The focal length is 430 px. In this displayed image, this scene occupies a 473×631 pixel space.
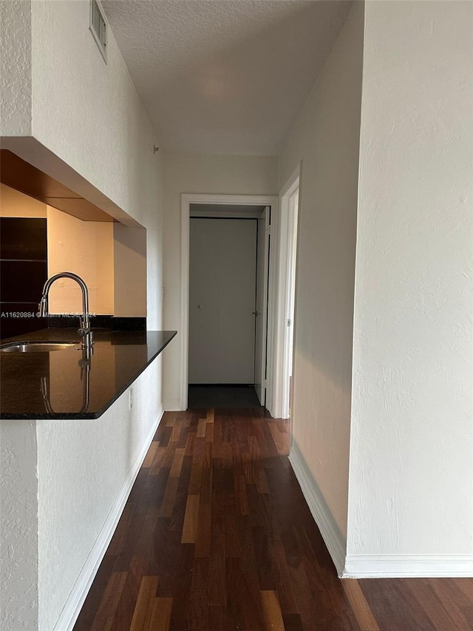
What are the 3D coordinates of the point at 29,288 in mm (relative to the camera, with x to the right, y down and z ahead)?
(-1515, -201, 3162)

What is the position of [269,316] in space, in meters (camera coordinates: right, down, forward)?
(0.32, 0.01, 4.19)

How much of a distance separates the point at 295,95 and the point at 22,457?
100 inches

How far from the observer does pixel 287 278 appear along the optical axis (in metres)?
3.98

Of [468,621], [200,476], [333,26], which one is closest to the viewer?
[468,621]

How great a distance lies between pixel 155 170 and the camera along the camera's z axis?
11.7 ft

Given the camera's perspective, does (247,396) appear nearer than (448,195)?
No

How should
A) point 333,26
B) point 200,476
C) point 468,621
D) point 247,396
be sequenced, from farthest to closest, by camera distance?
point 247,396, point 200,476, point 333,26, point 468,621

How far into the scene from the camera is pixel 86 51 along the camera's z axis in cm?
169

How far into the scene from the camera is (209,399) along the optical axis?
15.7ft

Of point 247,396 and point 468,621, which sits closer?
point 468,621

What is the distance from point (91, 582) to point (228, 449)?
5.22ft

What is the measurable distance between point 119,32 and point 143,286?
1.48 meters

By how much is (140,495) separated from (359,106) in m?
2.35

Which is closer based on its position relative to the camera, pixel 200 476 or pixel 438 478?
pixel 438 478

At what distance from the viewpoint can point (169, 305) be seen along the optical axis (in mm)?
4137

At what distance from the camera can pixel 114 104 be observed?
2164mm

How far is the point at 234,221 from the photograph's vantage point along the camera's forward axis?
5191mm

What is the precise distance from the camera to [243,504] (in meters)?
2.50

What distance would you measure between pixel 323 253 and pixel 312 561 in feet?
4.96

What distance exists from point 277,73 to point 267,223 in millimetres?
1827

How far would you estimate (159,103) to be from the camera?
2.92 metres

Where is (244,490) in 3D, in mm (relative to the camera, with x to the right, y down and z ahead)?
(53, 1078, 2664)
